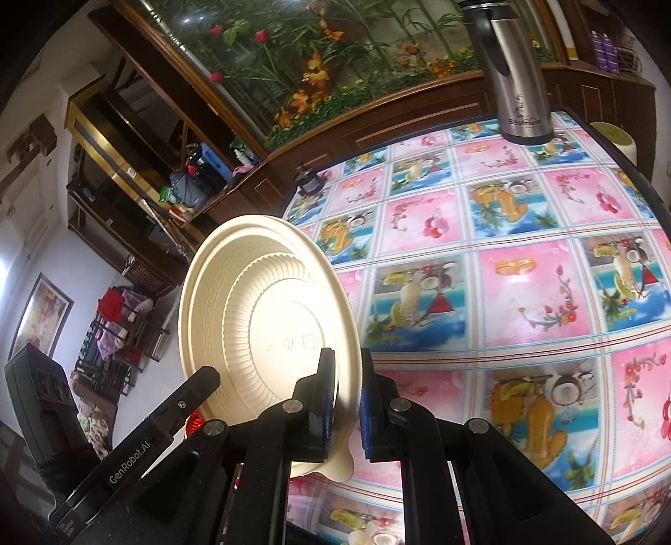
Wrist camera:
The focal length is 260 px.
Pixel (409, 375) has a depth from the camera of 0.258 m.
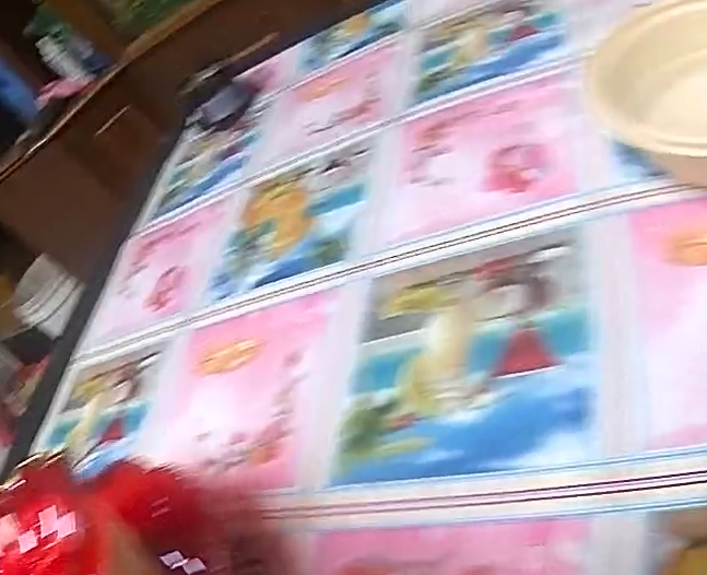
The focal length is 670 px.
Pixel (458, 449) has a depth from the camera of 0.277 m.
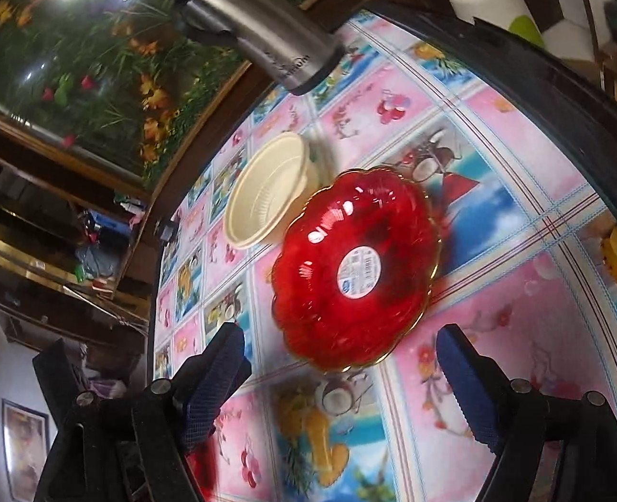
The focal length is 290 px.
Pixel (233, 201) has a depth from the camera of 0.373 m.
